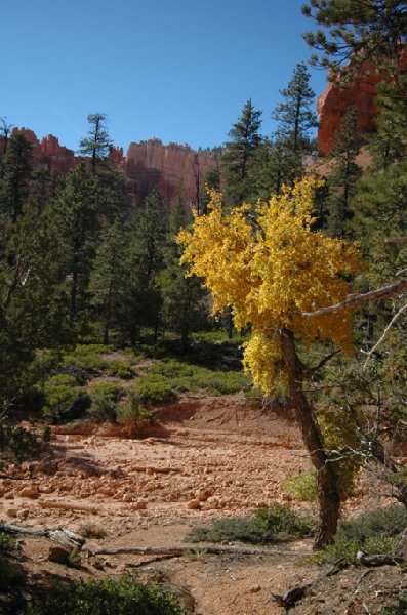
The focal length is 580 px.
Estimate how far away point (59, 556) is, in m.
8.164
